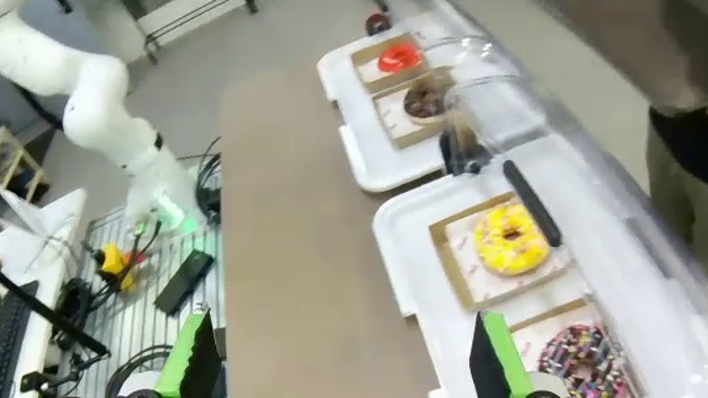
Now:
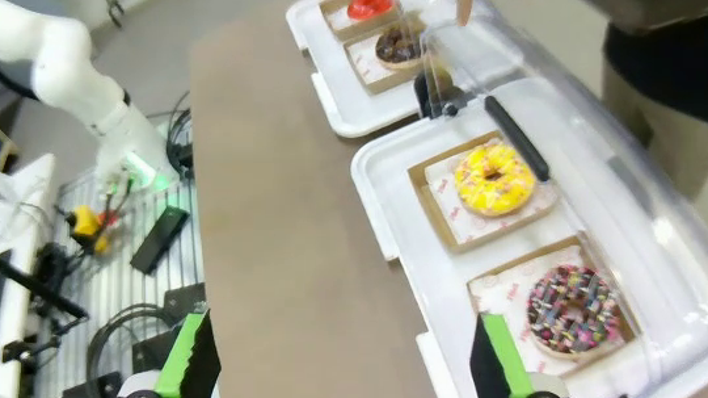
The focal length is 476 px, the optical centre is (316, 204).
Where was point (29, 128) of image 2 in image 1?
[61, 160]
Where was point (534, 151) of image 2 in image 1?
[545, 215]
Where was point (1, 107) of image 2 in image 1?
[35, 134]
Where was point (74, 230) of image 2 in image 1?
[100, 267]
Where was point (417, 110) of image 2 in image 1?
[441, 167]
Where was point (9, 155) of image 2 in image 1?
[40, 184]
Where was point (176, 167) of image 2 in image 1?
[204, 211]
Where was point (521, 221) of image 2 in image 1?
[537, 280]
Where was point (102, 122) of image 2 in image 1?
[133, 164]
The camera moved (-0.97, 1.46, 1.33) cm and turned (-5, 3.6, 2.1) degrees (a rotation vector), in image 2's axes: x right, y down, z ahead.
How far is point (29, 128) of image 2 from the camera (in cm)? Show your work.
In image 1: (61, 160)
Lens distortion: too large to triangulate
Estimated depth ≈ 336.0 cm
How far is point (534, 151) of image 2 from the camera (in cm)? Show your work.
In image 1: (545, 215)
Lens distortion: too large to triangulate
Estimated depth ≈ 33.0 cm
